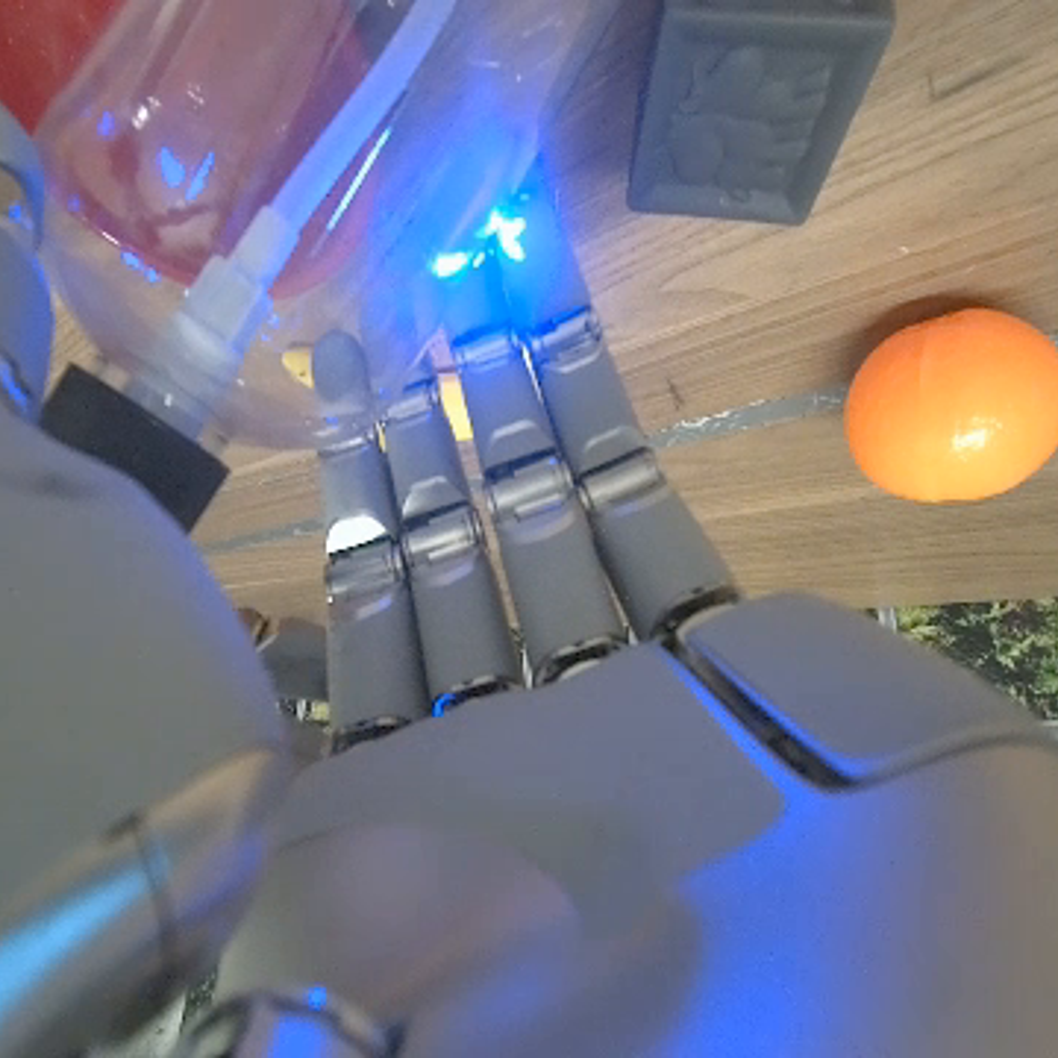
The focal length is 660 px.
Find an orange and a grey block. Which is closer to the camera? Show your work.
Orange: pixel (956, 404), depth: about 25.5 cm
Grey block: pixel (756, 107), depth: about 18.0 cm
Comparison: 18.0 < 25.5
Closer to the camera: grey block
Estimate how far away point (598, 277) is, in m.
0.307
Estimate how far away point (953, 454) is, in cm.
26.0
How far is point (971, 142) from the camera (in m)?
0.227
